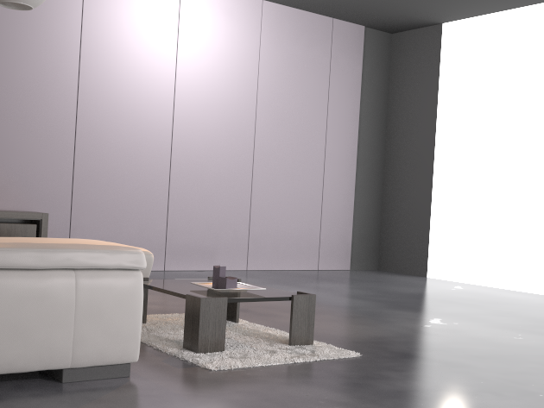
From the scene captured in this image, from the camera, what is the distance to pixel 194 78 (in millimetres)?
8066

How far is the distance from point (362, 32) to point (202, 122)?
2512mm

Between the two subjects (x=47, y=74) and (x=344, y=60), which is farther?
(x=344, y=60)

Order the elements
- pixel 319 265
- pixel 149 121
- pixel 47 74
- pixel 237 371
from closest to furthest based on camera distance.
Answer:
pixel 237 371 < pixel 47 74 < pixel 149 121 < pixel 319 265

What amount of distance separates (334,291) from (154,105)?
2660 mm

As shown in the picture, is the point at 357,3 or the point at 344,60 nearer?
the point at 357,3

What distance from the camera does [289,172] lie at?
879cm

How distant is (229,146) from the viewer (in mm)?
8323

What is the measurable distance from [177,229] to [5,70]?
2247 mm

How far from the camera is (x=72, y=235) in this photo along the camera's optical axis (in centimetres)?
739

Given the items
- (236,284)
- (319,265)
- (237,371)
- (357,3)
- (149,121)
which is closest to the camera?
(237,371)

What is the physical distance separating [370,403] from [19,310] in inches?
54.2

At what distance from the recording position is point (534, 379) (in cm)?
351

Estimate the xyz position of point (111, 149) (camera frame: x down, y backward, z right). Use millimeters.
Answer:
(-528, -7583, -1553)

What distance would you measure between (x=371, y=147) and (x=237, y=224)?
2.16 m

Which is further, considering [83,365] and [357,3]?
[357,3]

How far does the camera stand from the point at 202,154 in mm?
8146

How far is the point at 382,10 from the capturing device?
8564 millimetres

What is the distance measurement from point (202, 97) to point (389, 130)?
265 centimetres

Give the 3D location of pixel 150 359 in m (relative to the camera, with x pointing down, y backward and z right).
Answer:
(0.72, -3.58, -0.56)

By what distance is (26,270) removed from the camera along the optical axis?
2963 mm

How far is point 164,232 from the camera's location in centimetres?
793

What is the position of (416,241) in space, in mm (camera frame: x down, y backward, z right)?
(446, -9091, 1738)
